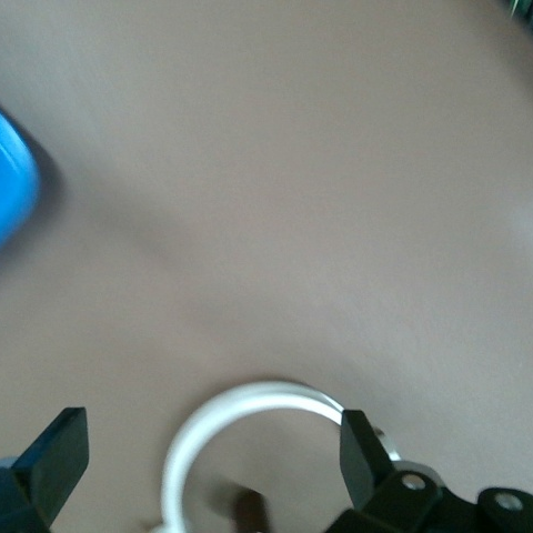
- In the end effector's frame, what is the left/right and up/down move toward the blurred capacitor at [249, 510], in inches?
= right by 0.6, then down by 5.4
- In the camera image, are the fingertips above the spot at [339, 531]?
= yes
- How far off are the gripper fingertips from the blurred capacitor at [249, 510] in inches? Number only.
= 8.2
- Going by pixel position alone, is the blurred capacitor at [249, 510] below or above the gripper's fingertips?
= below
